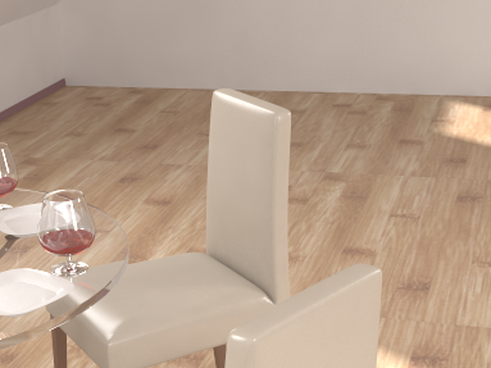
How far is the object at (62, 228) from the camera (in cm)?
266.5
